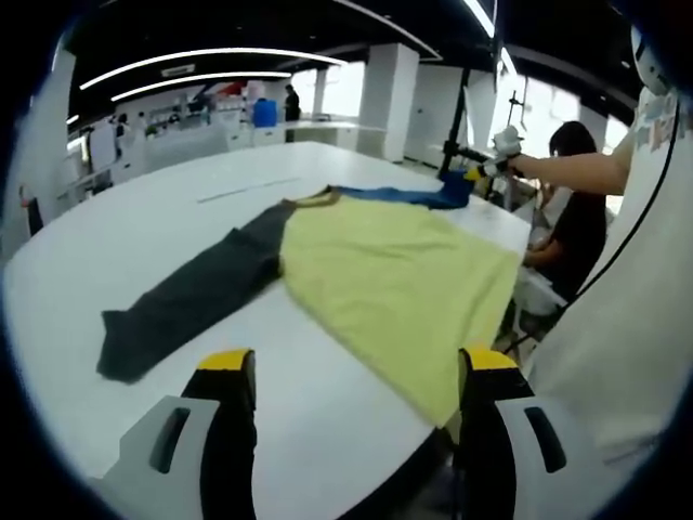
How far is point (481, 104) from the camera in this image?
312.0 centimetres

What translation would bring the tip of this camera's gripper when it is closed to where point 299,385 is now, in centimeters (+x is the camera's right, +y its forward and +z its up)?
(-4.5, 4.7, -5.9)

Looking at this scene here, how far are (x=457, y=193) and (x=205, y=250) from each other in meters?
0.576

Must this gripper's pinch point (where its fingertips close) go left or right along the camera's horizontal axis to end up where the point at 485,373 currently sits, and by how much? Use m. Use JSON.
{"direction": "right", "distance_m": 0.059}

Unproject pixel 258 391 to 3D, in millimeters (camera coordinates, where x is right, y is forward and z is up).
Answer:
(-83, 160, -115)

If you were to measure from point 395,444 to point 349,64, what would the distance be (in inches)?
239.30

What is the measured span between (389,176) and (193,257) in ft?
1.979

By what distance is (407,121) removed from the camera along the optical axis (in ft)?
12.696

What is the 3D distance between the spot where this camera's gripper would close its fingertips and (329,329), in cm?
10.2

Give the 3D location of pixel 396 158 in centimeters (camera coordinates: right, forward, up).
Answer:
(82.7, 421.7, 195.0)

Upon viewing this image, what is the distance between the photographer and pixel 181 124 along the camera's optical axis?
11.930ft

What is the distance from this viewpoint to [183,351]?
0.558 ft

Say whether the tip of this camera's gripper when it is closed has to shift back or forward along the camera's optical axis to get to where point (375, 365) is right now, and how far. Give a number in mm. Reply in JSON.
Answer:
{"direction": "forward", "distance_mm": 68}

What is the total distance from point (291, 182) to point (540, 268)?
97.5 centimetres

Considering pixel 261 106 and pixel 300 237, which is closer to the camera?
pixel 300 237

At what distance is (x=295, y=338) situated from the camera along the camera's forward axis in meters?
0.210

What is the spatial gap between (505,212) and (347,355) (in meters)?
0.656

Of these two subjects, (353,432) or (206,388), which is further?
(353,432)

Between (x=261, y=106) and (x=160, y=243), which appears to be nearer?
(x=160, y=243)

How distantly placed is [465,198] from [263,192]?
0.506 metres

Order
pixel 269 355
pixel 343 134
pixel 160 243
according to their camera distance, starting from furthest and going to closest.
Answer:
pixel 343 134 → pixel 160 243 → pixel 269 355

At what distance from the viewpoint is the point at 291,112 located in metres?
3.786

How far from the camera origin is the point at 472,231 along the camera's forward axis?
1.450 feet

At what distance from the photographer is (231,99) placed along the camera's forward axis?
4.236 metres

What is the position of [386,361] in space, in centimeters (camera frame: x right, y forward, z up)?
(2.9, 19.6, -9.6)

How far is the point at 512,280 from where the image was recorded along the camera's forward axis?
12.17 inches

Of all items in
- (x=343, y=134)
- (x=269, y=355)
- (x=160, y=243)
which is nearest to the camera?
(x=269, y=355)
